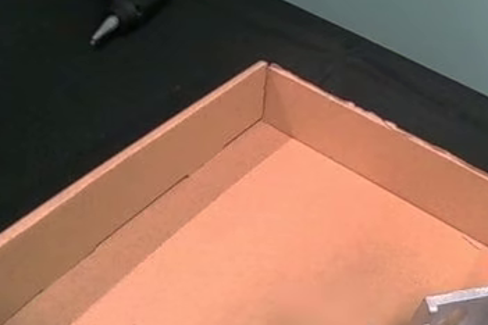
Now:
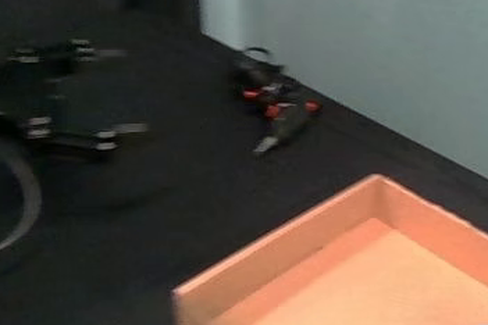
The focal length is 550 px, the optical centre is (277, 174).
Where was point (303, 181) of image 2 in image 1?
[163, 77]
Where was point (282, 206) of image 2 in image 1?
[132, 116]
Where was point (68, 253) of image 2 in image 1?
out of view
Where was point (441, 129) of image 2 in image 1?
[343, 4]
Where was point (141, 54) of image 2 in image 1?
out of view
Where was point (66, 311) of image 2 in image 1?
out of view
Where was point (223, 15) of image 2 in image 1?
out of view
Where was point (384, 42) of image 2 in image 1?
out of view
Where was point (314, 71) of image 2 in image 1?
out of view
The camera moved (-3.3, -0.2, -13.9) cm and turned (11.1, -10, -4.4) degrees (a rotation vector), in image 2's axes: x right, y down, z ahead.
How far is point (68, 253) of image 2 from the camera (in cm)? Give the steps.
In image 1: out of view, so can't triangulate
Depth by eye ≈ 40.5 cm
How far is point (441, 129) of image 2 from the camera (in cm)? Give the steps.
In image 1: (343, 4)
Lens distortion: small
Without the rotation = (343, 4) rotated by (-11.1, 10, 4.4) degrees = (448, 121)
Shift in y = 121 - 129 = -8 px, too small to triangulate
Depth by eye ≈ 88.4 cm
